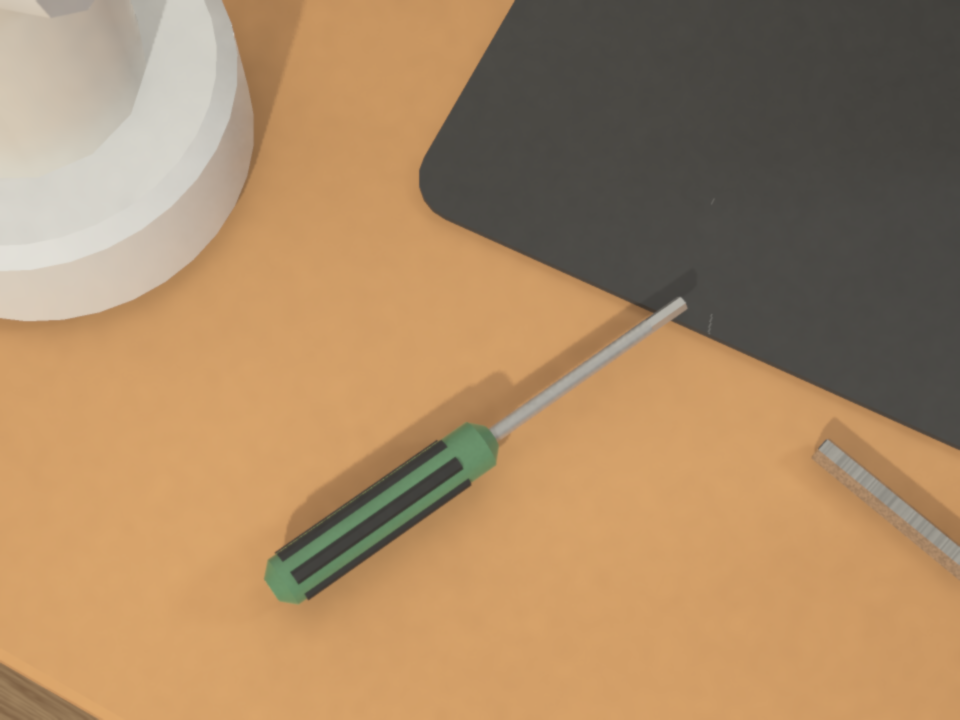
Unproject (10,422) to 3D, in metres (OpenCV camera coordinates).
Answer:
(-0.105, 0.014, 0.355)

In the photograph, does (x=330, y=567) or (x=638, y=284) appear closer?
(x=330, y=567)

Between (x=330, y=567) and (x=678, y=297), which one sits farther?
(x=678, y=297)

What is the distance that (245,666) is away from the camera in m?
0.334

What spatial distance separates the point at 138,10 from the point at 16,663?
14.5 cm

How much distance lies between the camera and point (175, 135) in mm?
342

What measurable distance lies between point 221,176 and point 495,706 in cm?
13.1

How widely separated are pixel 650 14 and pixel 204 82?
0.376 ft

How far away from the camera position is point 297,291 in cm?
36.6

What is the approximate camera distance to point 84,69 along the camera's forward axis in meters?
0.318

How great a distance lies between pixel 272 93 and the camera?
1.265 feet

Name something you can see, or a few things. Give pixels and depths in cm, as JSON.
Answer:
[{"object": "screwdriver", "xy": [422, 484], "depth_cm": 33.4}]

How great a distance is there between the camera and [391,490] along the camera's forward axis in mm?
334

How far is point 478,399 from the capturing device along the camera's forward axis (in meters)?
0.356

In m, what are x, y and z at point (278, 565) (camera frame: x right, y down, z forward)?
(-0.042, 0.043, 0.328)

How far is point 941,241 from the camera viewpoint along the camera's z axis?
1.208 feet

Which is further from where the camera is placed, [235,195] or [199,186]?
[235,195]
